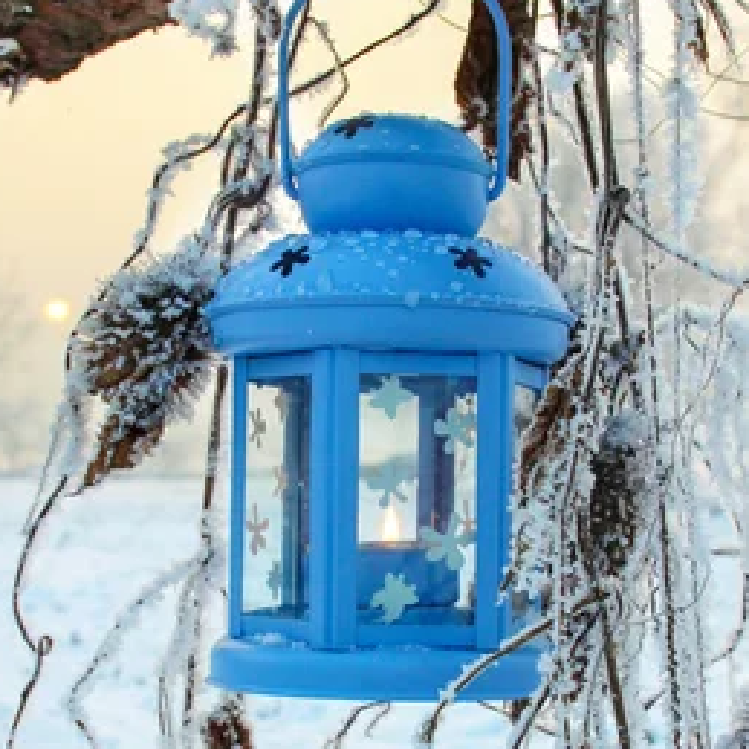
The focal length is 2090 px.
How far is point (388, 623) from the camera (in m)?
0.584
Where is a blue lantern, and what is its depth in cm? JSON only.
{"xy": [380, 412], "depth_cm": 58.1}
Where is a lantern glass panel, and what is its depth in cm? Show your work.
Pixel: (417, 498)
Opposite edges: (414, 626), (417, 374)
Apparent size = √((417 − 414)² + (626 − 374)²) = 252 px
Actual size ≈ 7.2 cm
Distance = focal length × actual size ÷ apparent size = 2090 × 7.2 ÷ 252 = 59.7 cm
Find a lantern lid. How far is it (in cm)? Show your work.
Pixel: (391, 296)
Opposite edges: (218, 293), (565, 302)
Apparent size = √((565 − 218)² + (302 − 293)²) = 347 px
Actual size ≈ 9.3 cm
Distance = focal length × actual size ÷ apparent size = 2090 × 9.3 ÷ 347 = 56.0 cm
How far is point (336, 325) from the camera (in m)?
0.557
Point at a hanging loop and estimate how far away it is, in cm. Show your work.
Pixel: (498, 33)
Opposite edges: (281, 36), (510, 67)
Apparent size = √((510 − 281)² + (67 − 36)²) = 231 px
Actual size ≈ 6.6 cm
Distance = focal length × actual size ÷ apparent size = 2090 × 6.6 ÷ 231 = 59.7 cm
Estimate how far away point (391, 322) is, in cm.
55.6
